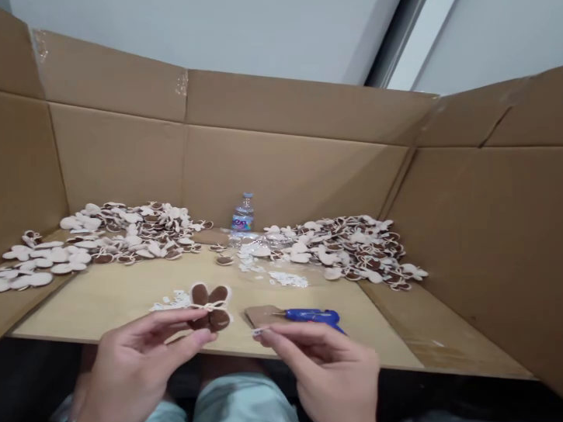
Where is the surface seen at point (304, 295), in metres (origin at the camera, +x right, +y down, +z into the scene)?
(0.050, 0.249, 0.538)

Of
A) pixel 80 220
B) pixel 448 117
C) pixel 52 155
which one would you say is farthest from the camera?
pixel 448 117

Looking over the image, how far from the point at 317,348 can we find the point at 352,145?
83.3 centimetres

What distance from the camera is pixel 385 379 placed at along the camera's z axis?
0.661 metres

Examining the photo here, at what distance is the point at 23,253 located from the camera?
43.6 centimetres

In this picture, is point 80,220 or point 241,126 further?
point 241,126

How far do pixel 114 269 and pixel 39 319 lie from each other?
0.187 meters

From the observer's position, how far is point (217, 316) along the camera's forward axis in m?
0.207

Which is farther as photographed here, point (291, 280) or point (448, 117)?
point (448, 117)

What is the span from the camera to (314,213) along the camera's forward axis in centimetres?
98.9

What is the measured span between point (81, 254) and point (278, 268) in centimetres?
48.5

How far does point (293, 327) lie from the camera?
20.3 centimetres

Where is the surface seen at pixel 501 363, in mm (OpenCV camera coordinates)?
(364, 344, 464)

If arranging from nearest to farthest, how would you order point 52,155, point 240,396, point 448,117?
point 240,396 < point 52,155 < point 448,117

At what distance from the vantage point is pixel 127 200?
725mm

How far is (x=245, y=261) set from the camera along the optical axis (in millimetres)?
651

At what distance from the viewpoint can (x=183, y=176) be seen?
80.8 centimetres

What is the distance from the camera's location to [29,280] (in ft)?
1.152

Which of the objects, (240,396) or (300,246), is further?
(300,246)

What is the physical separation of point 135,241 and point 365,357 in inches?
24.56

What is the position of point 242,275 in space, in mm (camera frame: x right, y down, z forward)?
(-95, 212, 574)

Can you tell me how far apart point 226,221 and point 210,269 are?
368 mm

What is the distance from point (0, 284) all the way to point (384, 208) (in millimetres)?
1069
